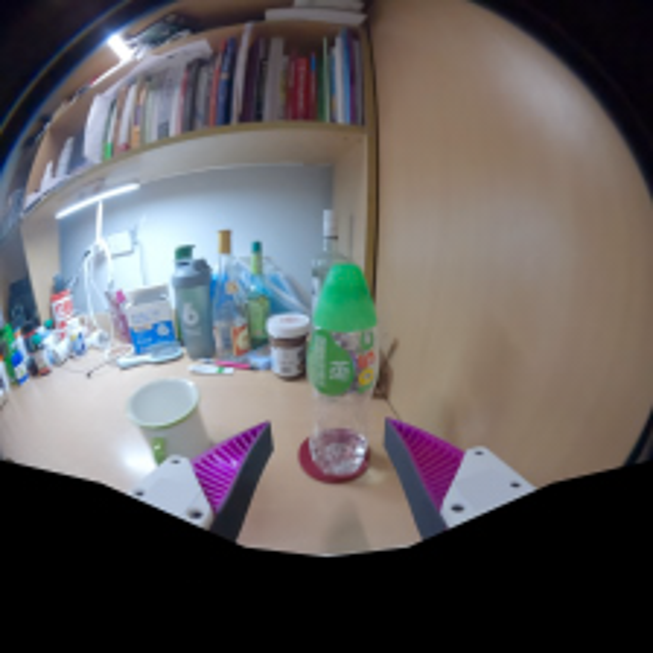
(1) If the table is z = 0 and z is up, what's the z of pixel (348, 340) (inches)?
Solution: 7.3 in
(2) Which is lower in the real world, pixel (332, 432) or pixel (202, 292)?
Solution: pixel (332, 432)
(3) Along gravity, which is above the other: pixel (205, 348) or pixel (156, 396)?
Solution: pixel (156, 396)
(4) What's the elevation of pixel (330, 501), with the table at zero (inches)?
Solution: 0.0 in
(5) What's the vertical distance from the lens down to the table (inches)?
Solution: 10.4 in
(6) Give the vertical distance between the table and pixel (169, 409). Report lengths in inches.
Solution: 2.0 in
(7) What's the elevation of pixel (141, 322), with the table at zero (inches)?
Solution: 3.2 in
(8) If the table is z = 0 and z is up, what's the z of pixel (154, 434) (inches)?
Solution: 3.2 in
